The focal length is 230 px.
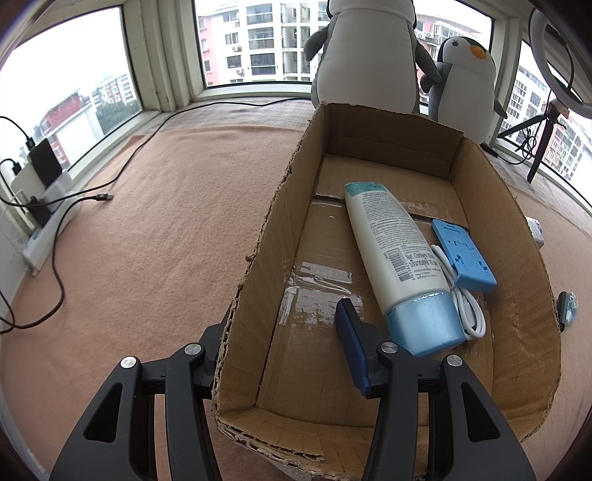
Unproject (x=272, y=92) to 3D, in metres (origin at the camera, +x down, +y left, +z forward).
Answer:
(-0.318, 0.043, 0.392)

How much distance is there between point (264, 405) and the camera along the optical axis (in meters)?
0.096

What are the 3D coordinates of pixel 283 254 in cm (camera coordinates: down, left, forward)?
(0.5, 0.5, 12.4)

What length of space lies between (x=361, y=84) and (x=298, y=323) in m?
0.317

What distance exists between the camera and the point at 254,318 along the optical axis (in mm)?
88

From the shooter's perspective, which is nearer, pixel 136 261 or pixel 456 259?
pixel 456 259

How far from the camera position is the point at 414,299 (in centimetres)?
9.9

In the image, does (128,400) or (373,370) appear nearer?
(128,400)

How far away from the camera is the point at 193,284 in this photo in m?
0.147

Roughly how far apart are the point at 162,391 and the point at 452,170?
304 mm

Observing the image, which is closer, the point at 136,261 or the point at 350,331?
the point at 350,331

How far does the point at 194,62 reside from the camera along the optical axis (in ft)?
1.171

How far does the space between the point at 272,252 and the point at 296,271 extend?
0.150ft

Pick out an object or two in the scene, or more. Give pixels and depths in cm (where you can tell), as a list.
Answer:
- open cardboard box (259, 259): 8.8 cm
- coiled white cable (466, 307)
- blue cap (425, 323): 9.1 cm
- blue phone stand (463, 255): 12.5 cm

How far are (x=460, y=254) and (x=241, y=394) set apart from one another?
0.157 m

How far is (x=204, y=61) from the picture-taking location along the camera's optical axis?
37.7 centimetres

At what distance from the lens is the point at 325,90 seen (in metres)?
0.284

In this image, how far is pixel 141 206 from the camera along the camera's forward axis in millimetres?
201
